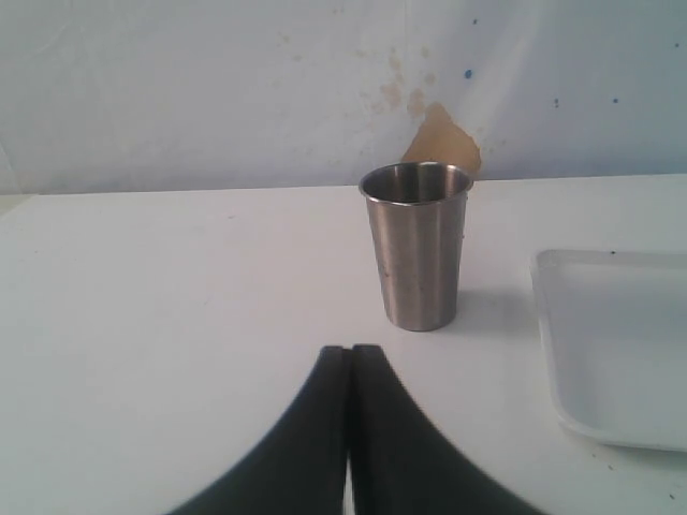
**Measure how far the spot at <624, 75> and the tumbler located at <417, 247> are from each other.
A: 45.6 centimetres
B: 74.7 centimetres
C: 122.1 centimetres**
A: 45.6 centimetres

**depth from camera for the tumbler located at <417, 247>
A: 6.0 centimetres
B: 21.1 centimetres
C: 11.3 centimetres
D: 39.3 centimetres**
D: 39.3 centimetres

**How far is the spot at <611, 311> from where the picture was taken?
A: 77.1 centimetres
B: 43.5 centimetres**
B: 43.5 centimetres

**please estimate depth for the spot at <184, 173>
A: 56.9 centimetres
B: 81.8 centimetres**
B: 81.8 centimetres

